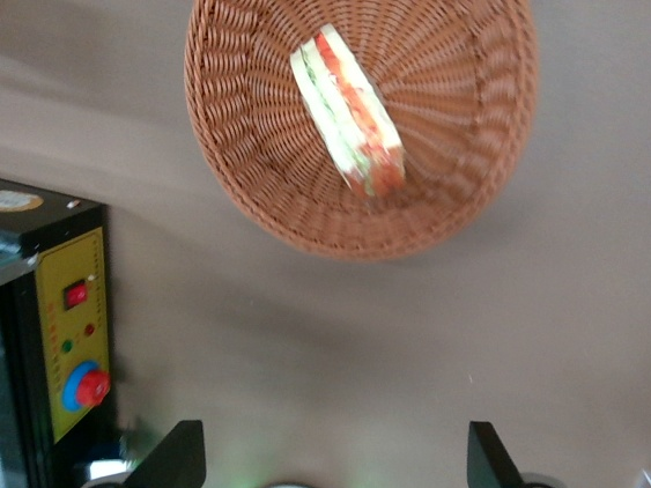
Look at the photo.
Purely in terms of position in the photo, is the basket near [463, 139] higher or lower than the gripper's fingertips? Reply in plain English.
In the photo, the basket near [463, 139] appears higher than the gripper's fingertips.
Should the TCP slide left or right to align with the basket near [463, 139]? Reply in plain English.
Relative to the gripper, the basket near [463, 139] is on the right.
